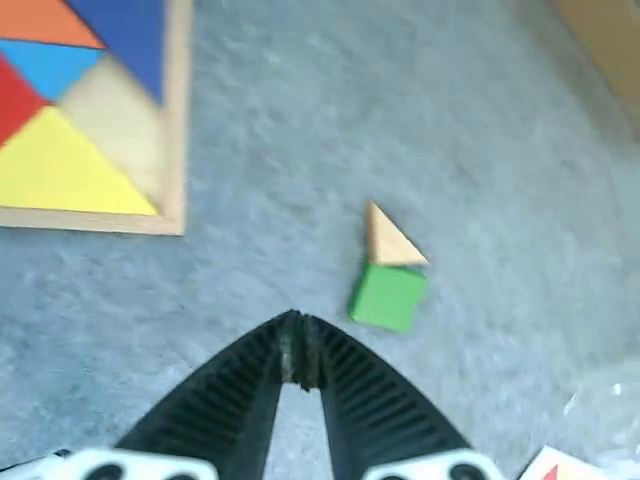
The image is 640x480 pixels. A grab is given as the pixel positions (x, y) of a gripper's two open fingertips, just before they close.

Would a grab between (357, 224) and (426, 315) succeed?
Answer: No

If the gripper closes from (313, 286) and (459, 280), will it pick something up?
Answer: Yes

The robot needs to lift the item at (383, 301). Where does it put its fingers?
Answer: [[344, 260], [441, 274]]

